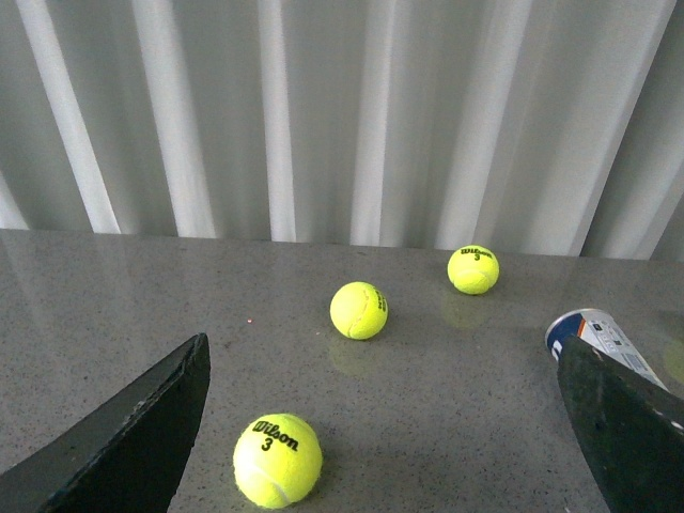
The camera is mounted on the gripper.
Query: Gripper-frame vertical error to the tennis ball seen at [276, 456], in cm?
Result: Move the gripper 20.6 centimetres down.
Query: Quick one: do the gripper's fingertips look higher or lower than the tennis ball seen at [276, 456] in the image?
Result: In the image, the gripper's fingertips appear higher than the tennis ball seen at [276, 456].
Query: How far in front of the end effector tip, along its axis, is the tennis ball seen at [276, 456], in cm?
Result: 11.8 centimetres or so.
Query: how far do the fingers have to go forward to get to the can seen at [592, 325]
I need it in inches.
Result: About 10.4 inches.
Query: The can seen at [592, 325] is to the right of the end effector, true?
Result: yes
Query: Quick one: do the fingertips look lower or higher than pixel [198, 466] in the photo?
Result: The fingertips are higher in the photo.
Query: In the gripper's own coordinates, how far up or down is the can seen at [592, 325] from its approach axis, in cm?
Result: You'd move 20.1 centimetres down.
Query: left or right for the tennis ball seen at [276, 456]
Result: Left, I think.
